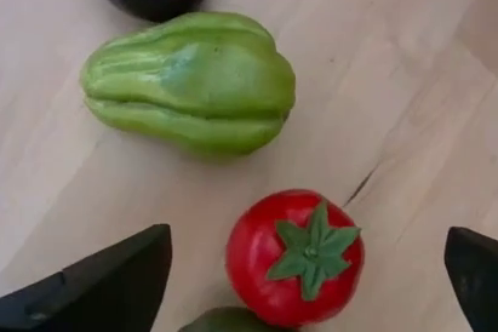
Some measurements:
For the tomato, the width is 6.4 centimeters.
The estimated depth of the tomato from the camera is 17.3 centimeters.
